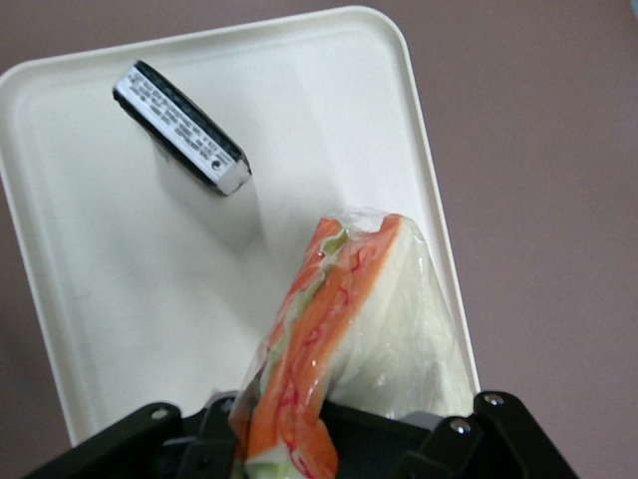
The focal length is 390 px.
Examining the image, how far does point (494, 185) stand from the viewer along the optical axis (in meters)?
0.277

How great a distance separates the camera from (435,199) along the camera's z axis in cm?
26.4

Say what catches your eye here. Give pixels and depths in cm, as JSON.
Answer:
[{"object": "sandwich", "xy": [371, 316], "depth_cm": 13.2}, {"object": "tray", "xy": [110, 299], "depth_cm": 24.8}]

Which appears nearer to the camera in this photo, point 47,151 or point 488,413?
point 488,413

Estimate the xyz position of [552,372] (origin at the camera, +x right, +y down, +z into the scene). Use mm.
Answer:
(172, 99, 285)

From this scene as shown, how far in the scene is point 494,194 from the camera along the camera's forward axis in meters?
0.277

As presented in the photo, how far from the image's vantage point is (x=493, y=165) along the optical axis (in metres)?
0.277

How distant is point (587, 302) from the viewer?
0.287 meters

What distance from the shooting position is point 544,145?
0.922ft

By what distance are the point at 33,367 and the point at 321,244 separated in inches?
8.64

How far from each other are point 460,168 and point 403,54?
0.288 feet

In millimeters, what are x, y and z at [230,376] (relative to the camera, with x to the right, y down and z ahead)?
(-62, 92, 257)

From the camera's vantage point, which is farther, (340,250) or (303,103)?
(303,103)

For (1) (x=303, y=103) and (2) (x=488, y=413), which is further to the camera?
(1) (x=303, y=103)

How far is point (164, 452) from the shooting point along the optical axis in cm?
8.1

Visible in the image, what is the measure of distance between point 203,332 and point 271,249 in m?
0.071

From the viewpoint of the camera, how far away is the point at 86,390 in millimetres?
247

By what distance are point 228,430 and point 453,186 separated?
228mm
